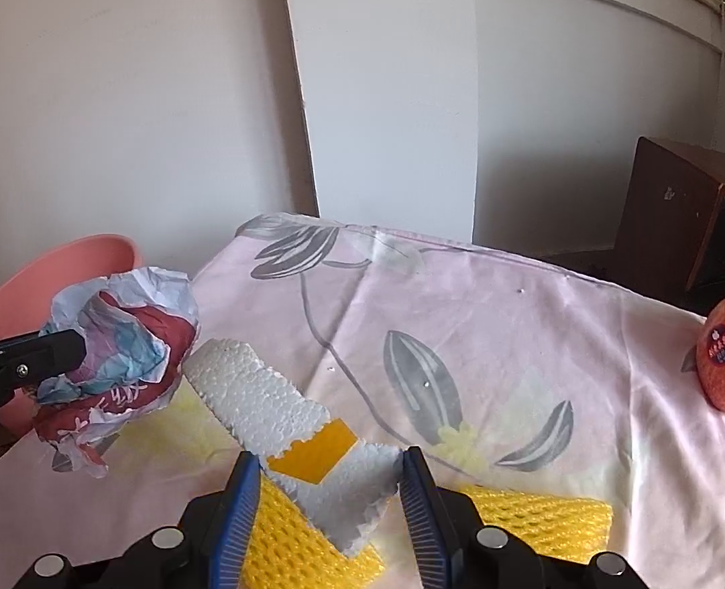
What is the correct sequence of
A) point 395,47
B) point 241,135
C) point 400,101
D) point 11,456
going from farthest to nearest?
point 241,135 → point 400,101 → point 395,47 → point 11,456

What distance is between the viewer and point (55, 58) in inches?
18.37

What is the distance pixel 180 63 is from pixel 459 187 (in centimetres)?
51.0

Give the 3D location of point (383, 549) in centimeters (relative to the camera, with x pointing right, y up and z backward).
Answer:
(1.2, -11.7, -16.4)

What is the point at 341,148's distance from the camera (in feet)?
1.973

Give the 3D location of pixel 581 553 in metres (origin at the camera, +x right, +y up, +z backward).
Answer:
(0.101, -0.110, -0.138)

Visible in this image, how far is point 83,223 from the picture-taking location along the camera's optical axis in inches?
25.87

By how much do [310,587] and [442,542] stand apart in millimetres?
105

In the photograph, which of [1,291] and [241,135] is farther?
[241,135]

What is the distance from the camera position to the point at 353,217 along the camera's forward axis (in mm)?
676

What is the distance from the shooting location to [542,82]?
805 millimetres

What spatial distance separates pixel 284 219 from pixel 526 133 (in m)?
0.746

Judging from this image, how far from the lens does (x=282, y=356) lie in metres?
0.268

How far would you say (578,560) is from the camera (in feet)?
0.444

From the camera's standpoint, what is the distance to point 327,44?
502 mm

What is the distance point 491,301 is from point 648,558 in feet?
0.677

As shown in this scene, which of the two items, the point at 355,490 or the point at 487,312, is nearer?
the point at 355,490
